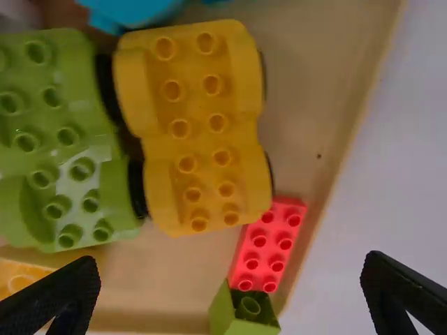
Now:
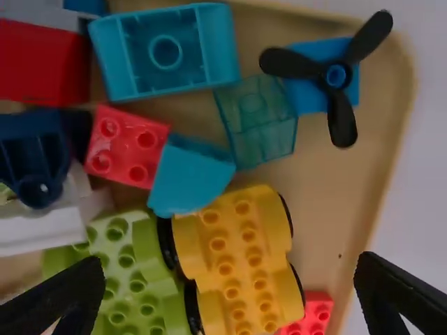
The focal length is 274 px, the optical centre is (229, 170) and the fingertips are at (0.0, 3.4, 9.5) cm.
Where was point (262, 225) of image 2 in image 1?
[230, 74]
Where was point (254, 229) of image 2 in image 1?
[220, 77]
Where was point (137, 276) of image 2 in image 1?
[68, 121]
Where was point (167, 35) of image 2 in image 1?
out of view
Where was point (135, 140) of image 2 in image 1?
out of view
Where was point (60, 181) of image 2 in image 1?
out of view
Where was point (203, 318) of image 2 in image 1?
[150, 195]
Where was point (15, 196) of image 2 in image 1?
out of view
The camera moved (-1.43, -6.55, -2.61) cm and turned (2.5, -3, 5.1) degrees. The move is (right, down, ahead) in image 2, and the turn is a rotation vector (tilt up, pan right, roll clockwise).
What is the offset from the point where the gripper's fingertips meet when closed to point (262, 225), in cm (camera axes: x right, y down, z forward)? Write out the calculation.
Same point in image 1: (230, 74)
Lens distortion: small
With the camera's turn undone = (230, 74) rotated by (-2.5, 3, -5.1) degrees = (236, 87)
Shift in y = 87 - 225 = -138 px
Pixels from centre = 87 - 170 = -83 px
Depth = (focal length * move down - pixels from centre * move ahead) / shift = (274 * (-6.55) - (-83) * (-2.61)) / (-138) = (-1794.7 - 216.63) / (-138) = -2011.33 / (-138) = 14.6 cm
Right of the camera = (x - centre x) * depth / focal length = (262 - 229) * 14.6 / 274 = 1.8 cm
Down from the camera = (y - centre y) * depth / focal length = (225 - 170) * 14.6 / 274 = 2.9 cm
From the fingertips = (right, down, depth) - fingertips = (1.8, 2.9, 14.6) - (0.0, 3.4, 9.5) = (1.8, -0.5, 5.1) cm
Between the fingers? no
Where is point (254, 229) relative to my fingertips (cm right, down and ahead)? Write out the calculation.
Same point in image 1: (220, 77)
Lens distortion: small
With the camera's turn undone = (220, 77) rotated by (-2.5, 3, -5.1) degrees = (227, 91)
Shift in y = 91 - 229 = -138 px
Pixels from centre = 91 - 170 = -79 px
Depth = (focal length * move down - pixels from centre * move ahead) / shift = (274 * (-6.55) - (-79) * (-2.61)) / (-138) = (-1794.7 - 206.19) / (-138) = -2000.89 / (-138) = 14.5 cm
Right of the camera = (x - centre x) * depth / focal length = (254 - 229) * 14.5 / 274 = 1.3 cm
Down from the camera = (y - centre y) * depth / focal length = (229 - 170) * 14.5 / 274 = 3.1 cm
From the fingertips = (right, down, depth) - fingertips = (1.3, 3.1, 14.5) - (0.0, 3.4, 9.5) = (1.3, -0.3, 5.0) cm
Between the fingers? no
